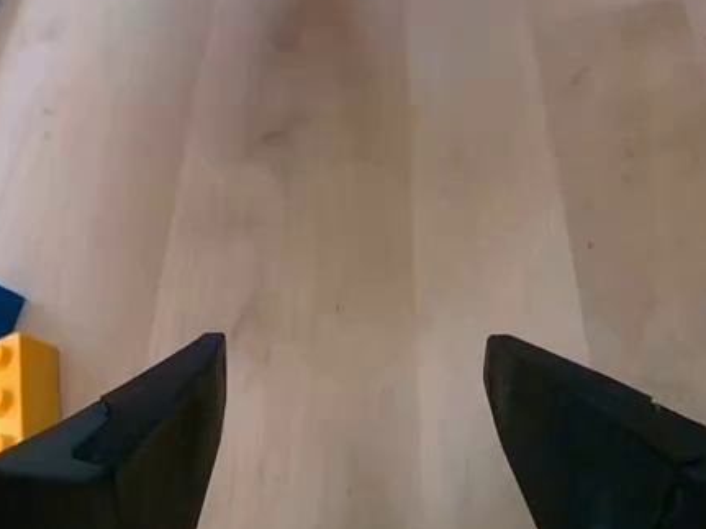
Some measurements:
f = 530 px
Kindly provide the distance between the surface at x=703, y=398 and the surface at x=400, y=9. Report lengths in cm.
Roughly 17.6 centimeters.
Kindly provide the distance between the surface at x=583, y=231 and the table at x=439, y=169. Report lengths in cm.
Roughly 5.0 centimeters.
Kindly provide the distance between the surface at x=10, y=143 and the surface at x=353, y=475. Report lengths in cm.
Roughly 23.0 centimeters.
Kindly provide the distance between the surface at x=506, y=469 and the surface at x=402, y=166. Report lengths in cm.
Roughly 10.3 centimeters.
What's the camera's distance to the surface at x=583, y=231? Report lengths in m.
Somewhere near 0.164 meters.
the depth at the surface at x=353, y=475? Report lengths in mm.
About 149 millimeters.
